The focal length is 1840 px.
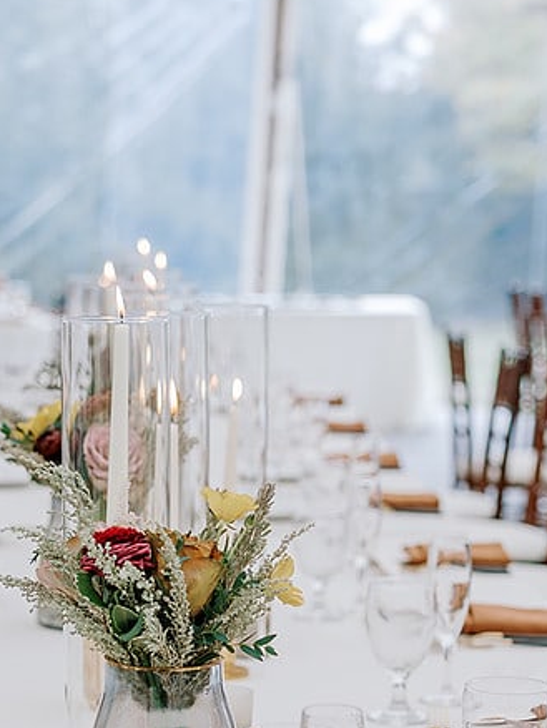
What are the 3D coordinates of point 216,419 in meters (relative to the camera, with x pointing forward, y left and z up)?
(4.77, 0.15, -0.14)

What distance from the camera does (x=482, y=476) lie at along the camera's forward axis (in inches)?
225

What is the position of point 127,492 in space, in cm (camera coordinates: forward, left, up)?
(200, 16, -14)

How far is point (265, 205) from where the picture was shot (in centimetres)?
1107

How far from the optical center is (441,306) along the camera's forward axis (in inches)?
474

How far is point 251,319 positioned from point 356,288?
856 centimetres

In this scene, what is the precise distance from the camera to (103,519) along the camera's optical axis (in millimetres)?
2021

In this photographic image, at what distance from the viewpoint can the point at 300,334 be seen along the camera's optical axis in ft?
31.9

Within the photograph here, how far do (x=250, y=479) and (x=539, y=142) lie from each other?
8.20 m

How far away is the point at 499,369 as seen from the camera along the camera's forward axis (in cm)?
560

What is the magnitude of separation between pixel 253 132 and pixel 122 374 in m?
9.25

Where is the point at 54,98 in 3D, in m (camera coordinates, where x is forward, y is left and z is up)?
(11.70, 1.40, 1.69)

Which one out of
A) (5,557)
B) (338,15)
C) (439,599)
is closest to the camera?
(439,599)

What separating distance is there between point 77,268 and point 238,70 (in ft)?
5.31

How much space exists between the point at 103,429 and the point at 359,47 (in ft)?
31.4

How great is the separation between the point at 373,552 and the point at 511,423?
217 cm

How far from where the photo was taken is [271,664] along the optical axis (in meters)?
2.58

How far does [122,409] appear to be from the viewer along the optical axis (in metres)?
1.98

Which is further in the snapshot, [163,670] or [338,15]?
[338,15]

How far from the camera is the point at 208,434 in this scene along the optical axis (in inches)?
94.8

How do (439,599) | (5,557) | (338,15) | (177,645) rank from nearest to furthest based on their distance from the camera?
1. (177,645)
2. (439,599)
3. (5,557)
4. (338,15)

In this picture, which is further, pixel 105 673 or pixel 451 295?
pixel 451 295
